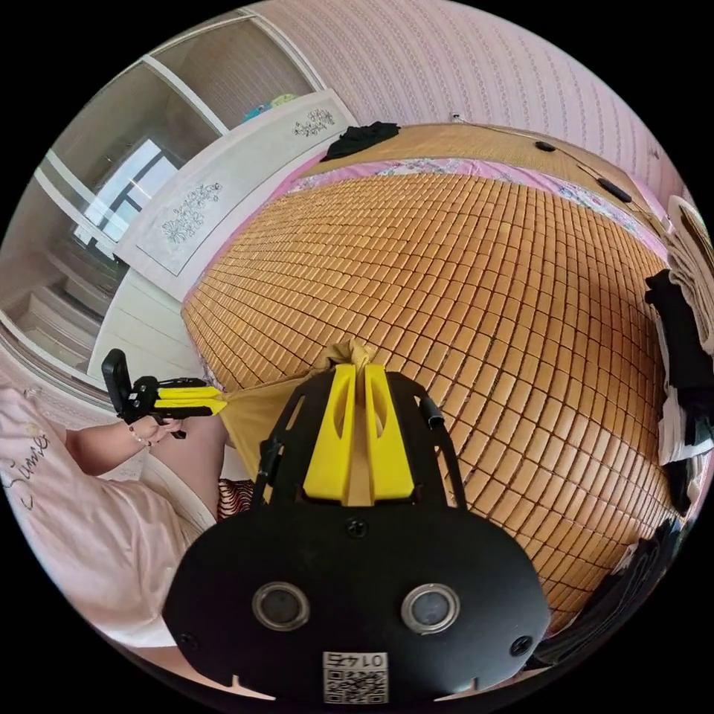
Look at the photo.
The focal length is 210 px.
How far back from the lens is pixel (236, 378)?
35.9cm
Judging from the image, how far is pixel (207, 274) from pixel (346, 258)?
75.3cm
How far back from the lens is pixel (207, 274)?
72.1cm
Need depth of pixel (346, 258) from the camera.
36.5cm
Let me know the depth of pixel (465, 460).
18.0cm
